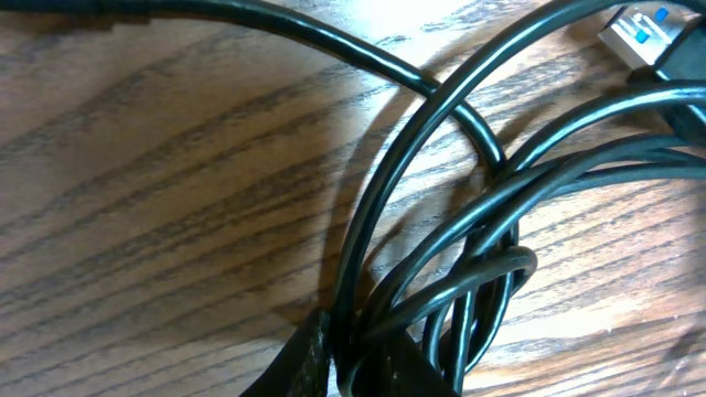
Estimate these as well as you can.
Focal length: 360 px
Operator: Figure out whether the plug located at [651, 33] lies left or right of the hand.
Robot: right
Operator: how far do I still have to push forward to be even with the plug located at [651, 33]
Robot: about 25 millimeters
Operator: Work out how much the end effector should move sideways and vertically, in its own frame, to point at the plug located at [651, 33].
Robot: 74 millimeters right, then 70 millimeters up
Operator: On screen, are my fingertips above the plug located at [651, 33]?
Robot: no
